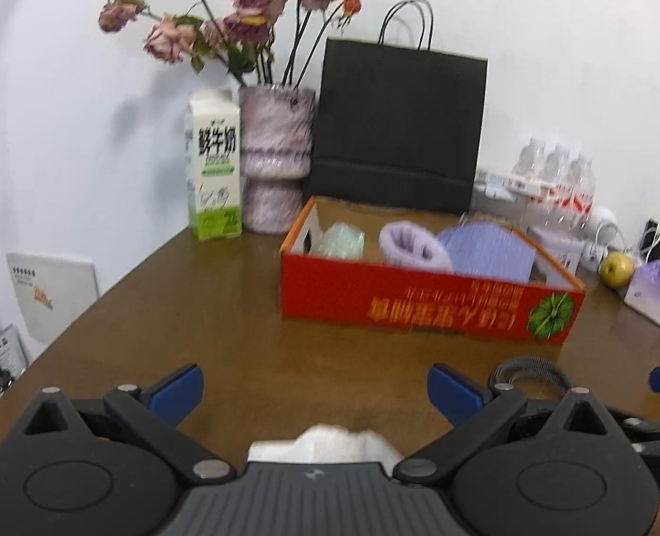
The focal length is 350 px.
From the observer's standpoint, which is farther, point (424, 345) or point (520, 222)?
point (520, 222)

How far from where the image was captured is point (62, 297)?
2.597 feet

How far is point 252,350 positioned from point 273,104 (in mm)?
362

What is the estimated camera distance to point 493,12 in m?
0.48

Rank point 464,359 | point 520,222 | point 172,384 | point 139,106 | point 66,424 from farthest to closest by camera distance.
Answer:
point 139,106 > point 520,222 > point 464,359 > point 172,384 > point 66,424

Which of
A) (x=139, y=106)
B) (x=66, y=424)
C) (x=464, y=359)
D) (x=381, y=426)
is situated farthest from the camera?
(x=139, y=106)

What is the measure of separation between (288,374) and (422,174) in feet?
1.24

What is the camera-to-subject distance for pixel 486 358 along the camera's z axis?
0.31 metres

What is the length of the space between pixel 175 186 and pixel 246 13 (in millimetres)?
410

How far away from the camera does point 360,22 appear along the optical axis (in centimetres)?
52.0

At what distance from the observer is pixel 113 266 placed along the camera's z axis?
75.4cm

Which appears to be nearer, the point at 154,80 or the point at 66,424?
the point at 66,424

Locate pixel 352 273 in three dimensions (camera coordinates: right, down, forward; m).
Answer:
(0.020, 0.005, 0.318)

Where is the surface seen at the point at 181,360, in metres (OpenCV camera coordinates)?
(-0.126, 0.078, 0.274)

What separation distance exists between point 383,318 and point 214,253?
27.2 cm

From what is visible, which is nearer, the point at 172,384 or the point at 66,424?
the point at 66,424

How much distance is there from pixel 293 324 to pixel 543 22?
0.72 meters

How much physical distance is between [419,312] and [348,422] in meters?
0.14

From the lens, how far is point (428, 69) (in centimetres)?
45.4

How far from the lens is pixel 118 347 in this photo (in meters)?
0.28

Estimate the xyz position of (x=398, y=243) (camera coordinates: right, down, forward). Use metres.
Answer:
(0.076, -0.027, 0.382)

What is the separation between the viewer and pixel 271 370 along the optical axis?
0.909 ft

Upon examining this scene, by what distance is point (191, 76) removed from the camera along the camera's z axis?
22.59 inches
